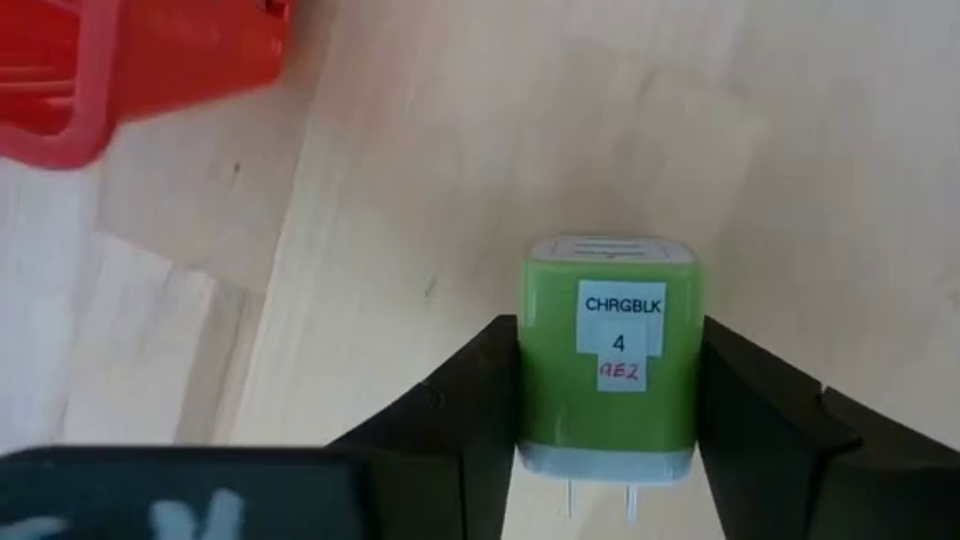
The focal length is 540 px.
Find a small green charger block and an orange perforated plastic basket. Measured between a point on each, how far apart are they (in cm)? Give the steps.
Small green charger block: at (610, 314), depth ~ 8.8 cm
Orange perforated plastic basket: at (145, 24), depth ~ 7.1 cm
Difference across the image ~ 7.6 cm
Depth difference = 8.8 - 7.1 = 1.7 cm
Total distance = sqrt(difference across the image**2 + depth difference**2) = sqrt(7.6**2 + 1.7**2) = 7.8 cm
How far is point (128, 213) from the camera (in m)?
0.129
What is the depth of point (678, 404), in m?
0.089
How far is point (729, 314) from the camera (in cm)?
11.9
